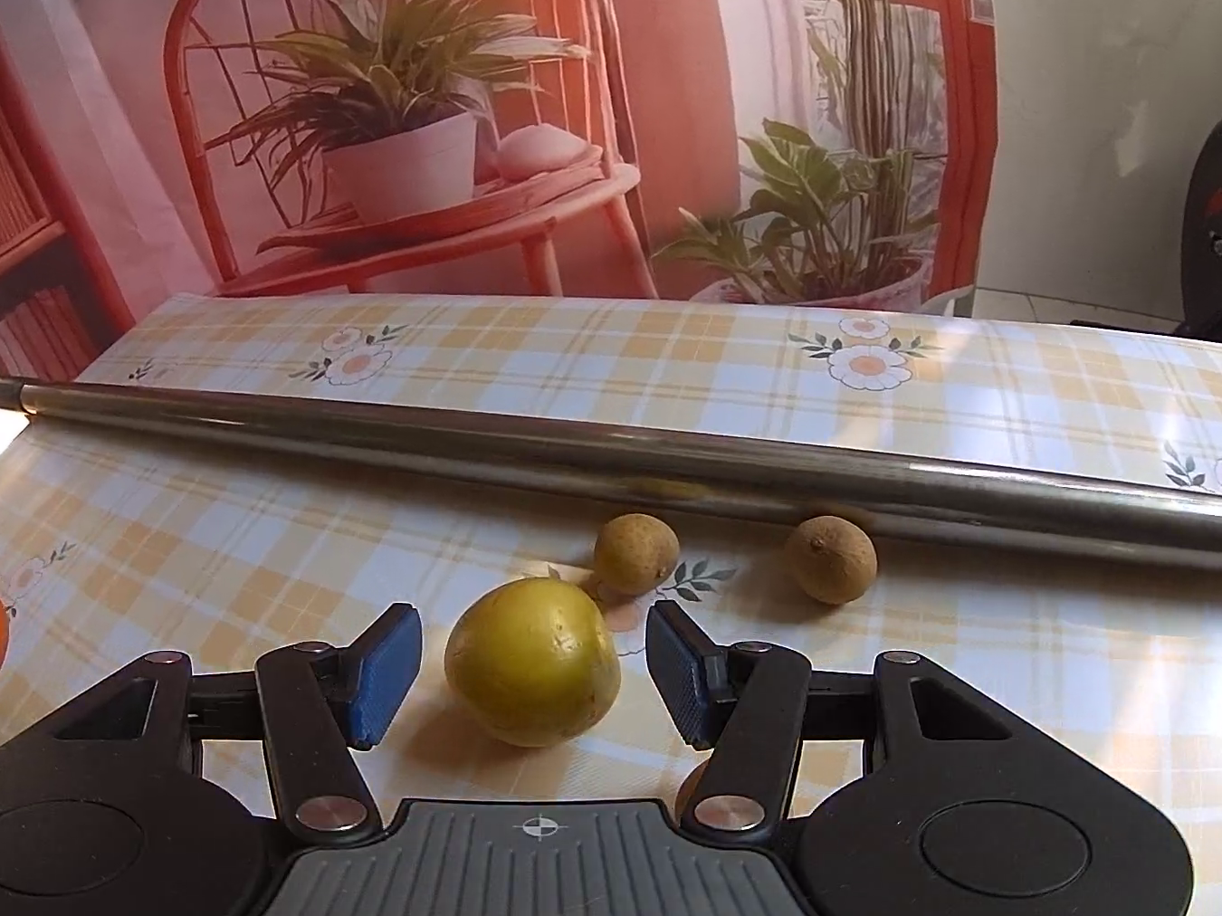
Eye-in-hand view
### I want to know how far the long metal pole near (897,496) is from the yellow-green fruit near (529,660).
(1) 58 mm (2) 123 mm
(2) 123 mm

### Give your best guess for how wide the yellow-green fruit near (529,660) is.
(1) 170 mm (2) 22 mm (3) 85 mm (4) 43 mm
(4) 43 mm

